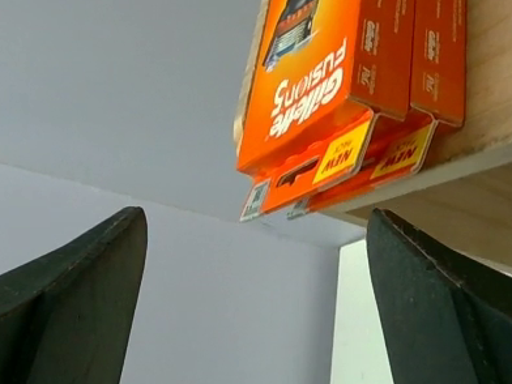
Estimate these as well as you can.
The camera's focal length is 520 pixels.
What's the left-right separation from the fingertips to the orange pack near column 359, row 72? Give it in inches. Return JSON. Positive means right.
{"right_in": 1.5}
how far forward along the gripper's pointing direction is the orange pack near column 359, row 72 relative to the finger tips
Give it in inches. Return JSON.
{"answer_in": 2.0}
